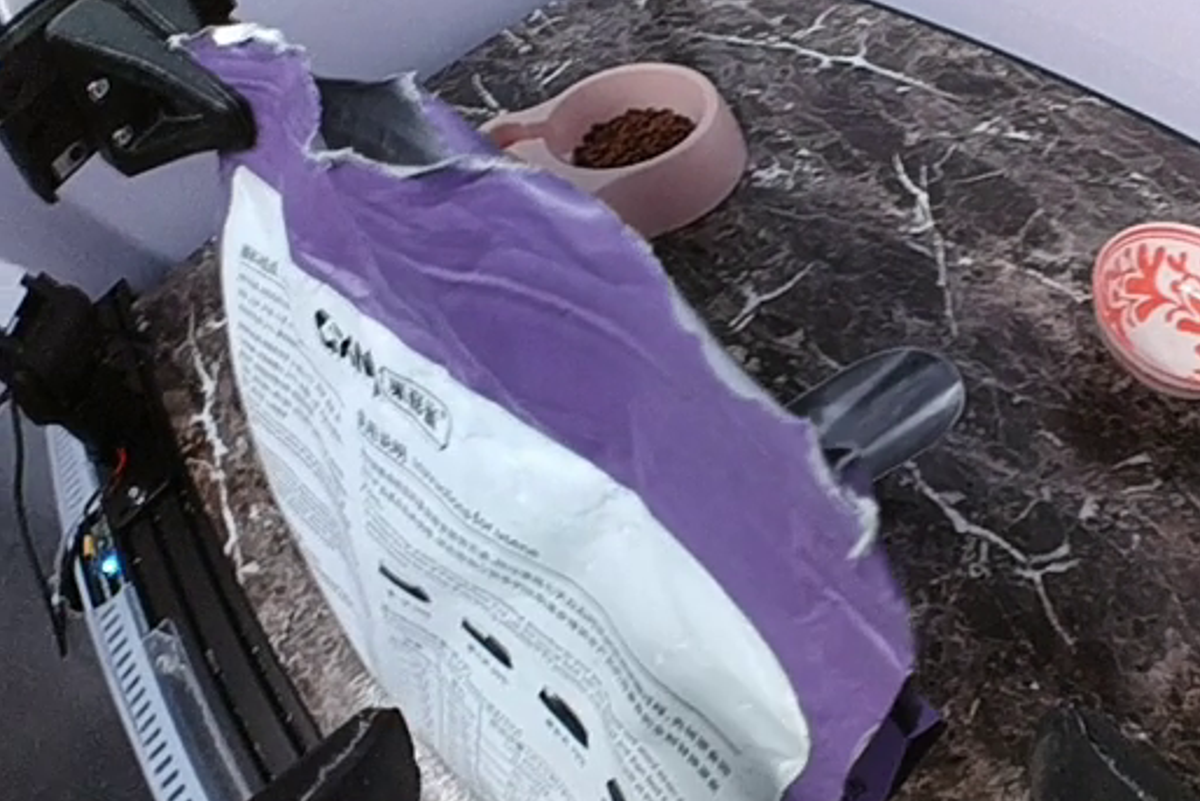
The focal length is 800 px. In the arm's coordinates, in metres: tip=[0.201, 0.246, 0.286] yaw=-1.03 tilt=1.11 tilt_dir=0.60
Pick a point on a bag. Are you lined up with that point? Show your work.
Bag: pixel (605, 570)
Going straight down, the gripper lands at: (749, 791)
Error right in the image ≈ -0.023 m
Error up in the image ≈ 0.037 m
Image right, in the arm's axes = (cos(yaw), sin(yaw)) = (cos(-1.03), sin(-1.03)) = (0.515, -0.857)
Image up, in the arm's axes = (-sin(yaw), cos(yaw)) = (0.857, 0.515)
Move = error right × image right + error up × image up = -0.023 × (0.515, -0.857) + 0.037 × (0.857, 0.515) = (0.020, 0.039) m
Goal = tip + move = (0.201, 0.246) + (0.020, 0.039) = (0.221, 0.285) m
Length of the move = √(0.020² + 0.039²) = 0.044 m
Lined up (within 0.02 m)? 0.044 ≥ 0.02, so no
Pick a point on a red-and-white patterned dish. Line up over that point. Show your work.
Red-and-white patterned dish: pixel (1187, 307)
Going straight down, the gripper lands at: (749, 791)
Error right in the image ≈ 0.250 m
Error up in the image ≈ 0.266 m
Image right, in the arm's axes = (cos(yaw), sin(yaw)) = (cos(-1.03), sin(-1.03)) = (0.515, -0.857)
Image up, in the arm's axes = (-sin(yaw), cos(yaw)) = (0.857, 0.515)
Move = error right × image right + error up × image up = 0.250 × (0.515, -0.857) + 0.266 × (0.857, 0.515) = (0.357, -0.077) m
Goal = tip + move = (0.201, 0.246) + (0.357, -0.077) = (0.558, 0.169) m
Length of the move = √(0.357² + (-0.077)²) = 0.365 m
Lined up before the move (within 0.02 m)? 0.365 ≥ 0.02, so no
